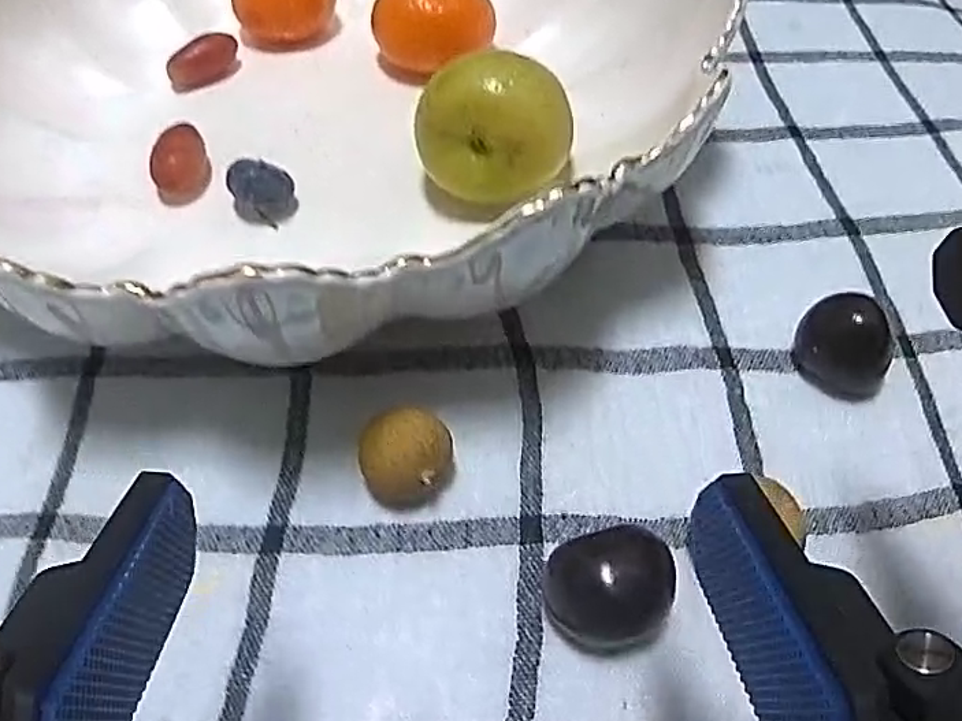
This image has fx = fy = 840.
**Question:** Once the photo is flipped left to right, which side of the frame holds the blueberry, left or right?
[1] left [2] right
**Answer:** 2

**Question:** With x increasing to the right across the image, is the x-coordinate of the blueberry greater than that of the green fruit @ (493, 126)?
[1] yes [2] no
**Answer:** 2

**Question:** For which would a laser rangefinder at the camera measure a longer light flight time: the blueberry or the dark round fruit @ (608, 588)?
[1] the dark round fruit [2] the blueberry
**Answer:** 2

